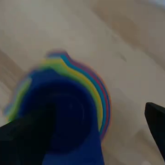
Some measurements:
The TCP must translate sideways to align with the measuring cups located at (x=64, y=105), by 2.9 centimeters left.
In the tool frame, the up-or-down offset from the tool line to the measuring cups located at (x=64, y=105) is 0.3 centimeters up.
